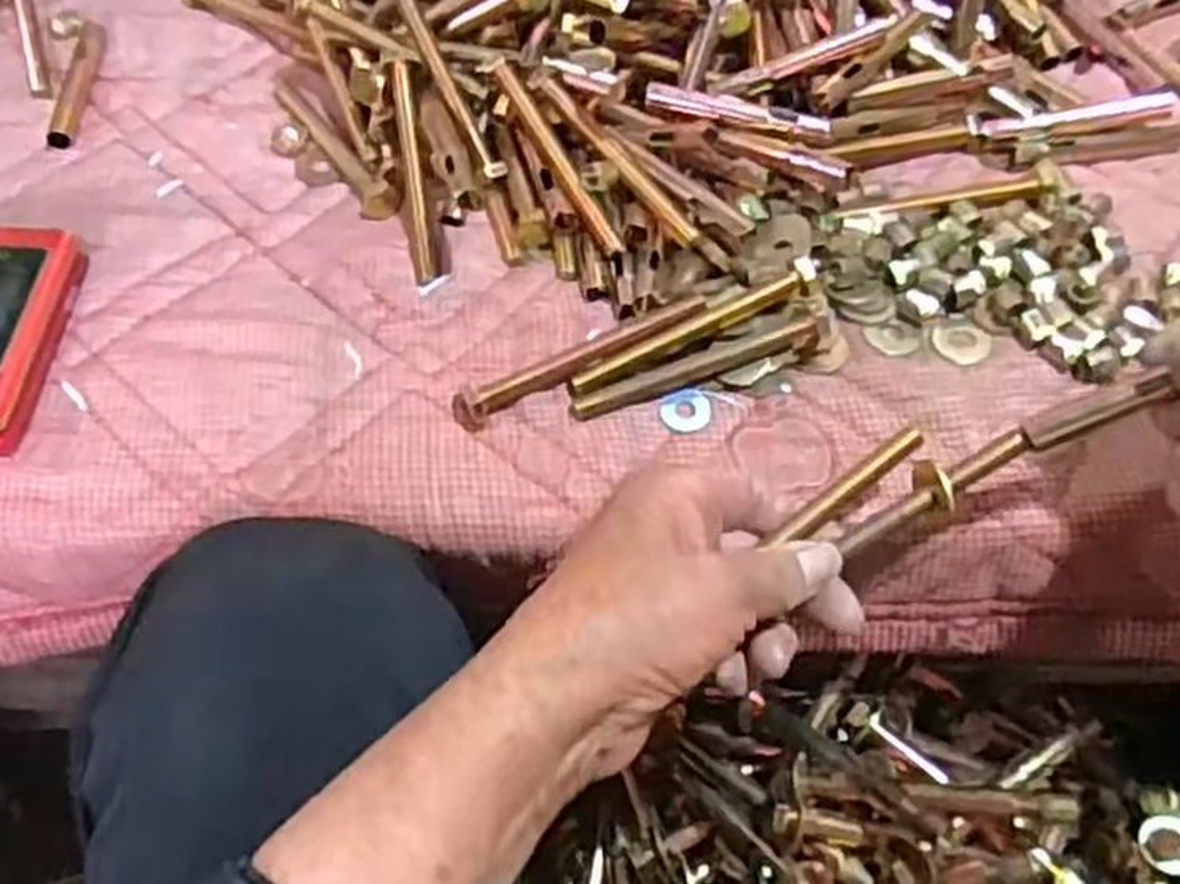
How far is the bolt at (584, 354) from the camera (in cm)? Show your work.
Edges: (451, 411), (705, 306)
Real size ~ 11.0 cm
Apparent size = sqrt((705 - 451)**2 + (411 - 306)**2) = 275 px
Focal length ~ 1070 px
Depth = focal length * real size / apparent size = 1070 * 11.0 / 275 = 42.8 cm
